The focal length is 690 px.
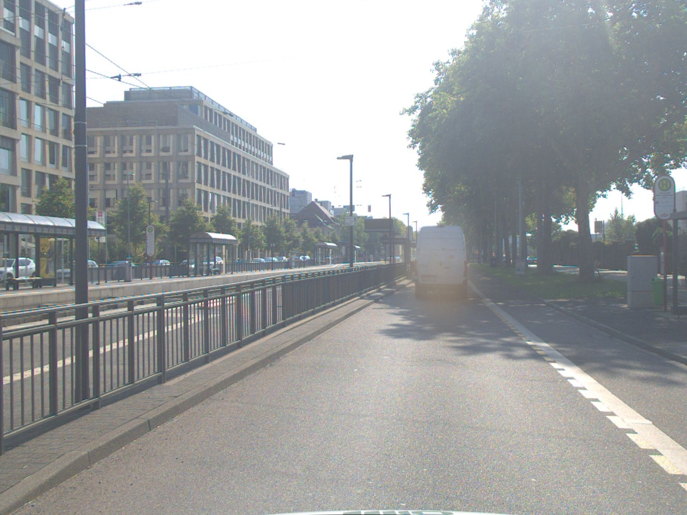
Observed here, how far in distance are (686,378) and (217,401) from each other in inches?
245

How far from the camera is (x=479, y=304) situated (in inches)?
888

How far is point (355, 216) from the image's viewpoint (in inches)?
929

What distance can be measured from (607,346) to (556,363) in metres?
2.77

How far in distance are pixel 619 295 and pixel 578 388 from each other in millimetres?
17923

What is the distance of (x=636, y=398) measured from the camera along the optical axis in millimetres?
7741

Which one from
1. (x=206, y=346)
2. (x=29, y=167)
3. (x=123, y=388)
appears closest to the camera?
(x=123, y=388)

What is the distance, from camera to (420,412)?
6.87 metres

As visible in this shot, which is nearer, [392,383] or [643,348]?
[392,383]

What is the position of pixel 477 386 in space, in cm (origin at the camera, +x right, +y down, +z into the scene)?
(168, 155, 867)

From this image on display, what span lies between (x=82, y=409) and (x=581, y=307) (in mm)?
16838

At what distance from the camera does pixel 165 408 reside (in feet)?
21.0

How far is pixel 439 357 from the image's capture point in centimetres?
1061

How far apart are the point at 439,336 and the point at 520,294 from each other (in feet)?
51.5

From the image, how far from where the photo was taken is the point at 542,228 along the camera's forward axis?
5222 cm

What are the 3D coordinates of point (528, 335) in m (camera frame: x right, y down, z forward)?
(3.74, 1.51, 13.92)

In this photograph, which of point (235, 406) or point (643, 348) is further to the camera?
point (643, 348)

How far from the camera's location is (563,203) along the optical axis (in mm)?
67972

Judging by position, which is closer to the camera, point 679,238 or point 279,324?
point 279,324

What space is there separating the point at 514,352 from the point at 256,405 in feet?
18.7

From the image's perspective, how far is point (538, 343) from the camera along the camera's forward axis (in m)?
12.7

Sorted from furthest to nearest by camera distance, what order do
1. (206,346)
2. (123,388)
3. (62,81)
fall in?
(62,81) → (206,346) → (123,388)

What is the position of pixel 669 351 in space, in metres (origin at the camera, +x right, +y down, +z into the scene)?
(5.50, 1.52, 11.56)
